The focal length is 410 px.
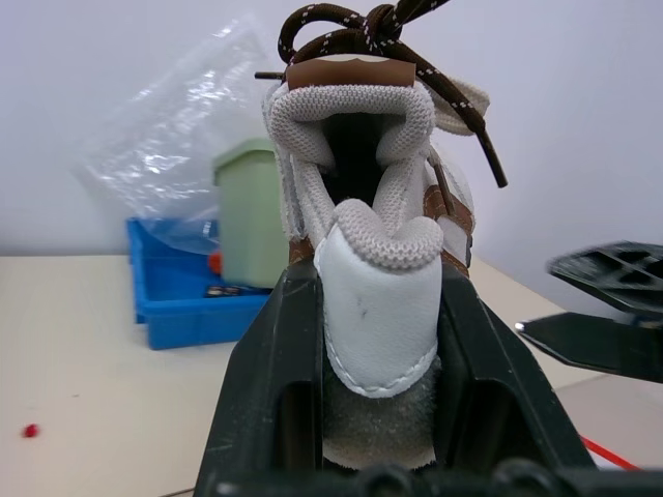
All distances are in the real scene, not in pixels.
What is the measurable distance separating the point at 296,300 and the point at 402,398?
0.023 metres

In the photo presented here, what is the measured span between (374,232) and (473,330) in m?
0.021

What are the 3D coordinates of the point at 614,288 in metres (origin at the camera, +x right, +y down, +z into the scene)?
(0.110, 0.015, 0.157)

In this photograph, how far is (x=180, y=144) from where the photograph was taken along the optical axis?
53.5 centimetres

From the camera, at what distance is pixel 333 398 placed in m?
0.066

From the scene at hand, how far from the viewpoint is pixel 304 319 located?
0.062m

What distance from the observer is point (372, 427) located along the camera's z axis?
66 mm

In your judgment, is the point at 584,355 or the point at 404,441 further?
the point at 584,355

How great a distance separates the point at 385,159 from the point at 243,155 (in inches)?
14.67

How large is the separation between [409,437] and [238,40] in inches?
22.87

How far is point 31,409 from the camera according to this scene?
1.029ft

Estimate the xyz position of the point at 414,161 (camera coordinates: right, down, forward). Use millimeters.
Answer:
(18, -19, 87)

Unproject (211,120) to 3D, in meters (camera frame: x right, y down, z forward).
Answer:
(-0.162, -0.174, 0.547)

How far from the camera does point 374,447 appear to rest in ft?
0.218

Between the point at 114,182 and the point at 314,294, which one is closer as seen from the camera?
the point at 314,294

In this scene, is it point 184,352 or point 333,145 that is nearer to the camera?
point 333,145

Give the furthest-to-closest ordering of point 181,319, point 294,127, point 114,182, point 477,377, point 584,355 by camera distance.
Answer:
point 114,182 > point 181,319 > point 584,355 > point 294,127 > point 477,377

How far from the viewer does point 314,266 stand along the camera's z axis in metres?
0.076

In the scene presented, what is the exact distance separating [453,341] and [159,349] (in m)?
0.406

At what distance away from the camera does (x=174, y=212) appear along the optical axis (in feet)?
1.754

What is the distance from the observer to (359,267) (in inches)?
2.48

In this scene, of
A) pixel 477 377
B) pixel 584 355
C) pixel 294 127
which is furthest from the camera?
pixel 584 355

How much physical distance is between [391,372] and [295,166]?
1.93 inches
